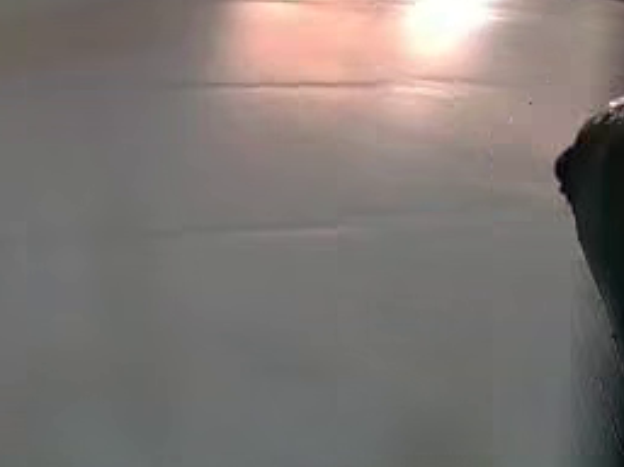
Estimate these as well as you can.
What is the depth value of the spot at (336,98) in cm? Answer in a sentence. Answer: It's about 44.3 cm away.
How far does the camera sit from the spot at (200,319) in cm? Answer in a sentence. Answer: That's 27.3 cm.
What distance separates the spot at (617,327) from the camera in cm? Answer in a sentence. Answer: That's 9.9 cm.
How far from the camera would you say the spot at (455,439) is in cm? Answer in a sentence. Answer: Its depth is about 26.0 cm.
Give the 3D distance separating the spot at (197,329) and the spot at (336,98). (in cm) Tell me briefly. Answer: Approximately 19.9 cm.
